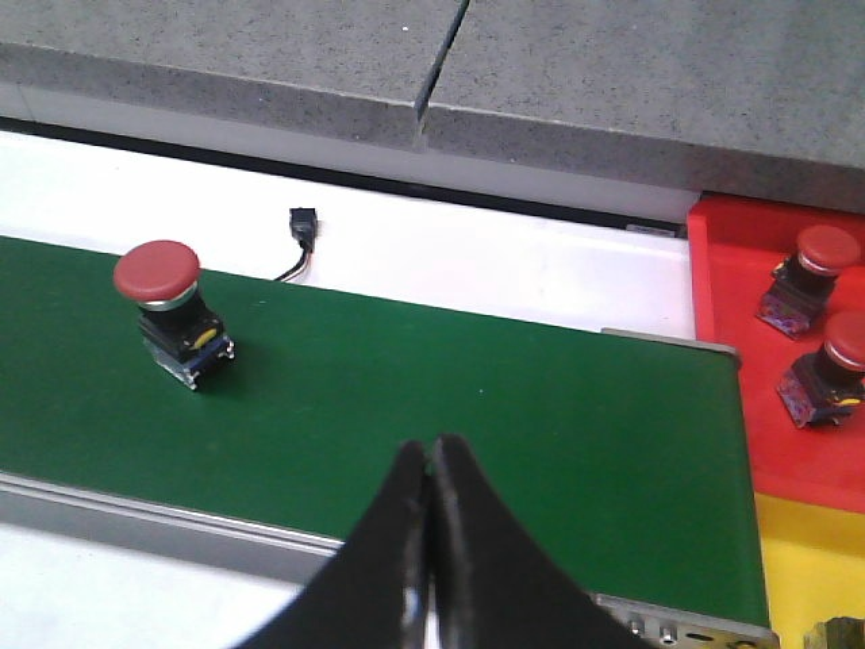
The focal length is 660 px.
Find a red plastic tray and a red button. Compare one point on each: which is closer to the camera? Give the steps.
Red plastic tray: pixel (739, 237), depth ≈ 51.8 cm
Red button: pixel (157, 269), depth ≈ 31.2 cm
Comparison: 31.2 < 51.8
Closer: red button
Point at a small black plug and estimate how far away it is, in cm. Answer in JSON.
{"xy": [304, 222], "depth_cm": 52.1}
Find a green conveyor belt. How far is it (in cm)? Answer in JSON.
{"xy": [608, 438], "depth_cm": 34.0}
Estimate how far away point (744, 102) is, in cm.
49.7
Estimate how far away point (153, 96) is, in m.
0.537
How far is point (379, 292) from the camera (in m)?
0.492
